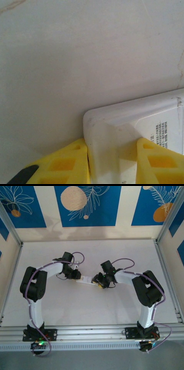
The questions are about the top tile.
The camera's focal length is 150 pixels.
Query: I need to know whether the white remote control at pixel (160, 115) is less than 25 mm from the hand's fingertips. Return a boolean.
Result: false
